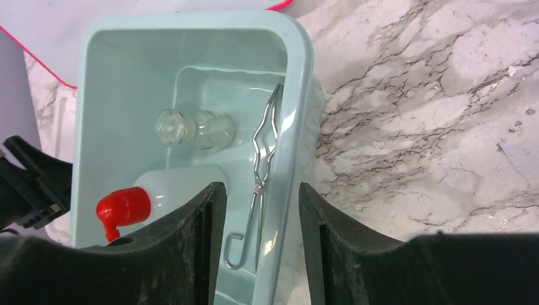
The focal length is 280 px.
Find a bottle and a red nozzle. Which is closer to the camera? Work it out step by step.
Bottle: pixel (163, 189), depth ≈ 26.6 cm
Red nozzle: pixel (124, 208), depth ≈ 23.5 cm
Depths: 23.5 < 26.6
Closer: red nozzle
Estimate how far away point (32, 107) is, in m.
0.585
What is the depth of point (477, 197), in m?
0.244
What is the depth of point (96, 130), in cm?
25.7
